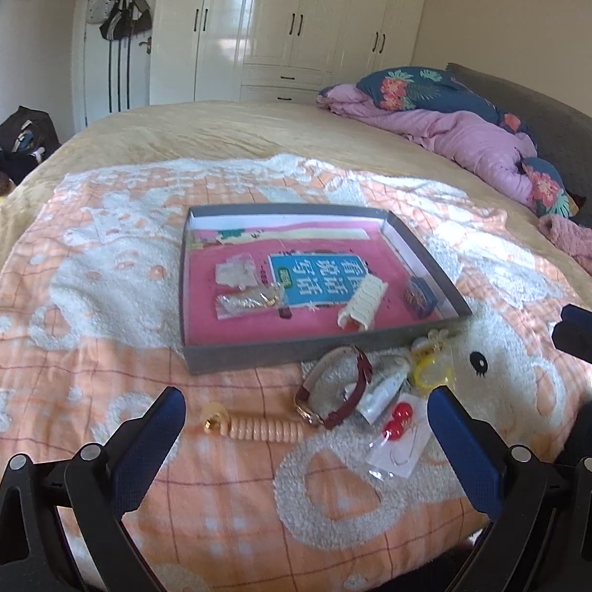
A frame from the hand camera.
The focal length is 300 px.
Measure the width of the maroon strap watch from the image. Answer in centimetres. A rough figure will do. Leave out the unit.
7

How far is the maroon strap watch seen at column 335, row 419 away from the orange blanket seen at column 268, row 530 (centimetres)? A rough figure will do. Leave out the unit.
10

